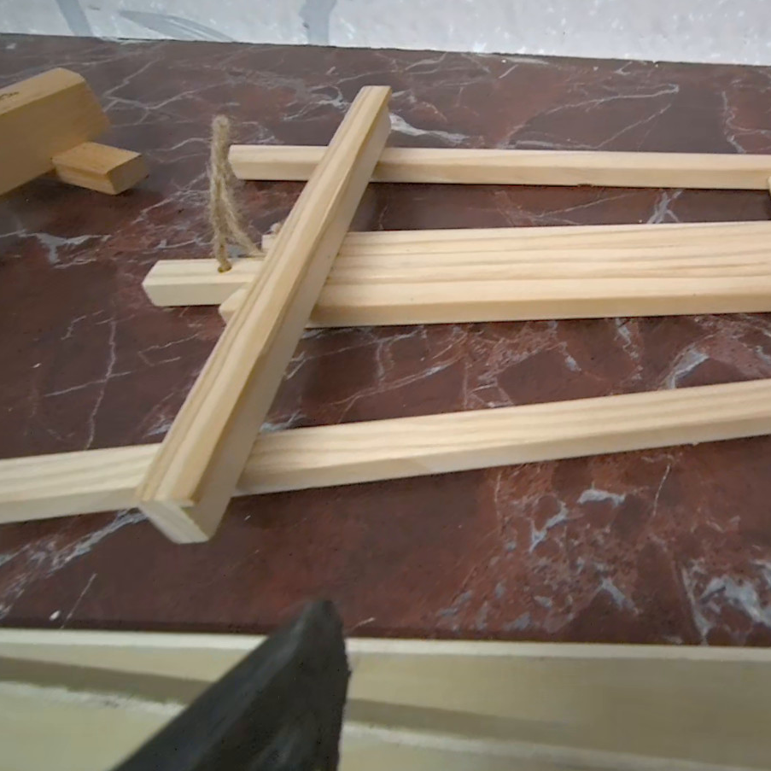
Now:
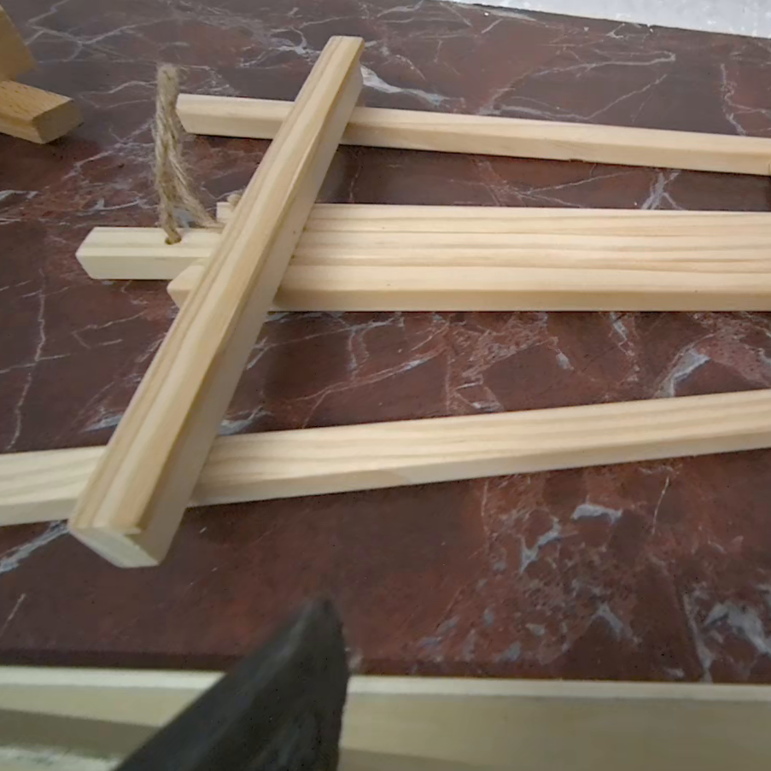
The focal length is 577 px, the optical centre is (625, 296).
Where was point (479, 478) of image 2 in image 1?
[493, 468]
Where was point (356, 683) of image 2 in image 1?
[379, 648]
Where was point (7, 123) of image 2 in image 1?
[86, 177]
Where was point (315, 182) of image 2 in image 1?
[347, 213]
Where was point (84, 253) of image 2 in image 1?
[149, 283]
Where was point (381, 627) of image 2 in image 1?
[403, 600]
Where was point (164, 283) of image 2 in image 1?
[216, 307]
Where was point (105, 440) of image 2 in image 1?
[163, 436]
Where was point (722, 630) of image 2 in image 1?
[719, 601]
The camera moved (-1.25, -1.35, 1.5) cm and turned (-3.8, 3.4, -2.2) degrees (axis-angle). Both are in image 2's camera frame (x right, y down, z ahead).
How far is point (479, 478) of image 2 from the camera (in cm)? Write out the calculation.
In image 1: (493, 468)
Lens distortion: small, but non-square pixels can throw off triangulation
Depth by eye ~ 18.0 cm
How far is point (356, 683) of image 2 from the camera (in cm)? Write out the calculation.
In image 1: (379, 648)
Lens distortion: small, but non-square pixels can throw off triangulation
Depth by eye ~ 13.9 cm
